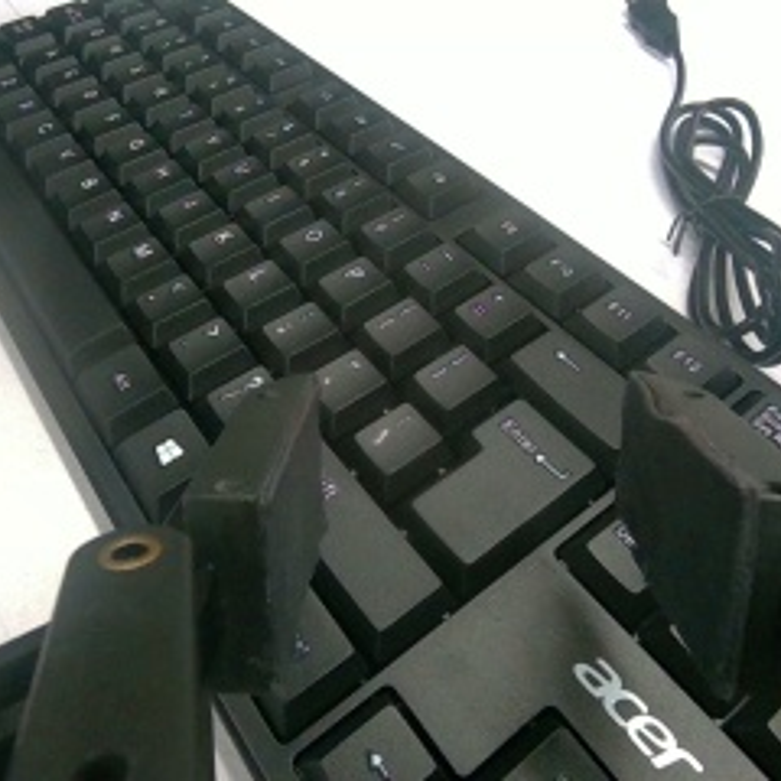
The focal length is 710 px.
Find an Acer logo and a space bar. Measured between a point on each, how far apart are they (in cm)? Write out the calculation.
Acer logo: at (652, 737), depth ~ 11.1 cm
Space bar: at (82, 327), depth ~ 16.8 cm
Offset across the image ~ 13.5 cm
Depth offset = 16.8 - 11.1 = 5.7 cm
Total distance = sqrt(offset across the image**2 + depth offset**2) = sqrt(13.5**2 + 5.7**2) = 14.7 cm
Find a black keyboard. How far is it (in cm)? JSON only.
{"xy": [226, 235], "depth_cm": 18.3}
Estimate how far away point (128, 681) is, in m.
0.054
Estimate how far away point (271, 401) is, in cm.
9.2
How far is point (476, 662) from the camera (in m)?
0.119
